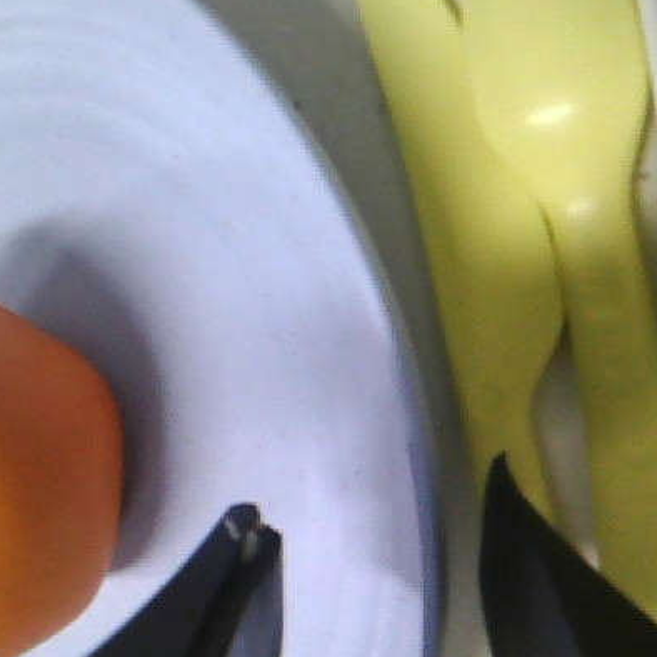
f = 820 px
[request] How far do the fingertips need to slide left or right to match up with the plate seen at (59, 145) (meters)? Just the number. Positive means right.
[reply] -0.068
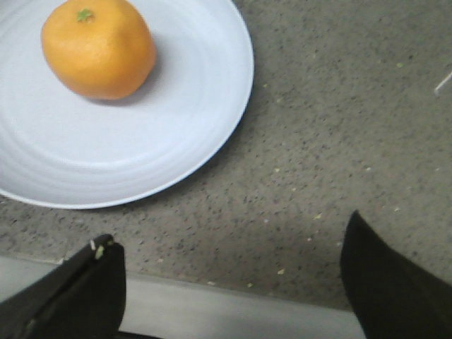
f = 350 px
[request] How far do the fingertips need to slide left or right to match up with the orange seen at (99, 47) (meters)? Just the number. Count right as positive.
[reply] -0.081
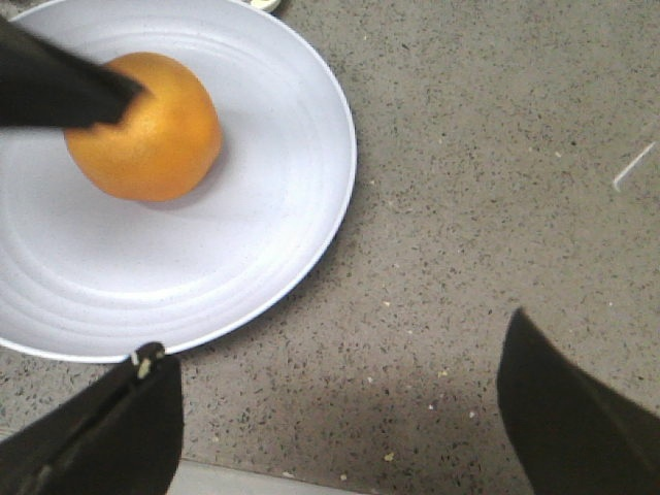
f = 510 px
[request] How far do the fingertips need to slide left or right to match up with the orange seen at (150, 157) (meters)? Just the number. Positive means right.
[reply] -0.084
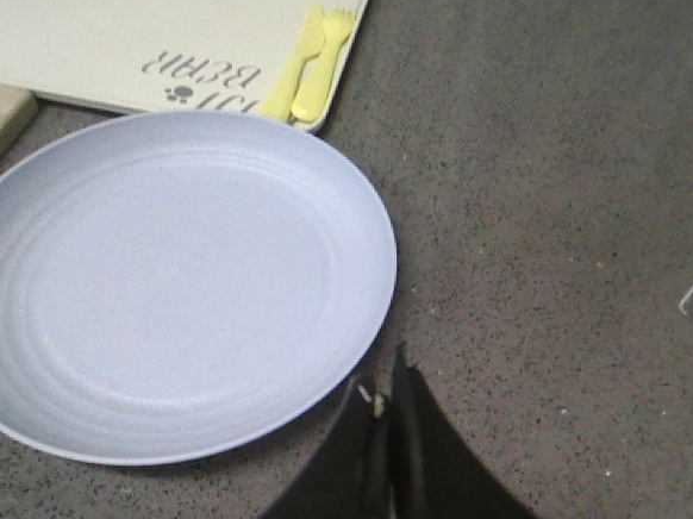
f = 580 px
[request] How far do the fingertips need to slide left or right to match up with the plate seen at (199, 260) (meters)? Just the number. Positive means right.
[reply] -0.106
